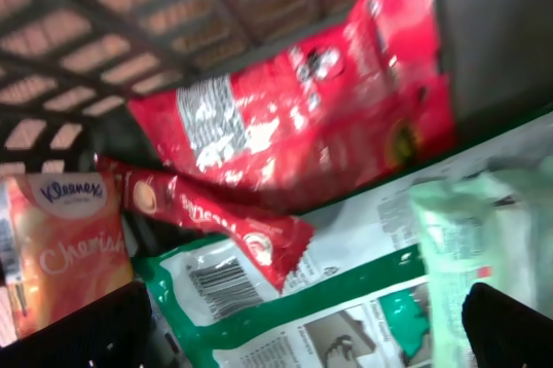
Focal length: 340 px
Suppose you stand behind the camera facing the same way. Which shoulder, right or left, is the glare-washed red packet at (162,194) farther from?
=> Right.
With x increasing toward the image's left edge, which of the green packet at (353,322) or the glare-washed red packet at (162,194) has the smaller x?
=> The green packet.
